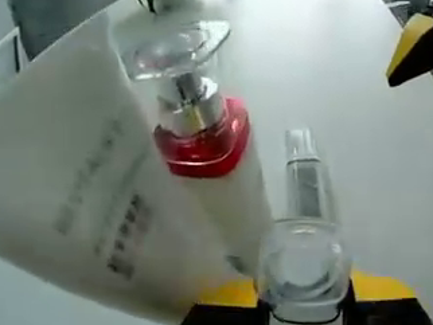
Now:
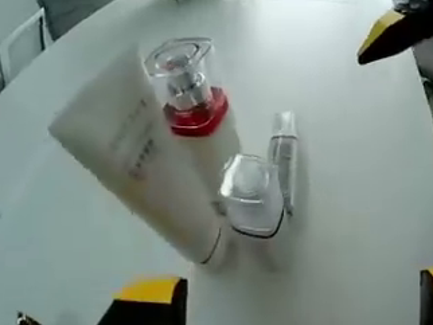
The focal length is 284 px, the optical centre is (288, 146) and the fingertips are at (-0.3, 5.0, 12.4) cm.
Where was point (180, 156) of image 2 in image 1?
[187, 211]
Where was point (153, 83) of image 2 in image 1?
[135, 90]
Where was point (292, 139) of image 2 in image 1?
[314, 162]
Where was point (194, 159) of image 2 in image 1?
[204, 207]
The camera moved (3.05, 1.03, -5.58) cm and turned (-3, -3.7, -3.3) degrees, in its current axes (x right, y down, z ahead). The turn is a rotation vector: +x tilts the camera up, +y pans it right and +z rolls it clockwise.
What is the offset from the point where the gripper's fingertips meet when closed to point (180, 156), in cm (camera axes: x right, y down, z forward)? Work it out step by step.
In image 1: (187, 211)
Lens distortion: small
Corrected for the turn = (187, 211) rotated by (3, 3.7, 3.3) degrees = (205, 189)
Parallax in y = 189 - 156 = 33 px
Pixels from centre = 189 - 146 = 43 px
Depth = (focal length × move down - pixels from centre × move ahead) / parallax = (284 × 1.03 - 43 × (-5.58)) / 33 = (292.52 - (-239.94)) / 33 = 532.46 / 33 = 16.1 cm
Right of the camera ≈ -6.5 cm
Down from the camera ≈ 0.6 cm
From the fingertips = (right, down, depth) - fingertips = (-6.5, 0.6, 16.1) - (-0.3, 5.0, 12.4) = (-6.2, -4.4, 3.7) cm
If I closed now, would that point be between the fingertips? no
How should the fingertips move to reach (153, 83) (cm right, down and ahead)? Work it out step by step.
In image 1: (135, 90)
Lens distortion: too large to triangulate
Depth ≈ 13.5 cm
Right of the camera ≈ -7.1 cm
Down from the camera ≈ -3.3 cm
From the fingertips = (right, down, depth) - fingertips = (-7.1, -3.3, 13.5) - (-0.3, 5.0, 12.4) = (-6.8, -8.3, 1.1) cm
If I closed now, would that point be between the fingertips? no
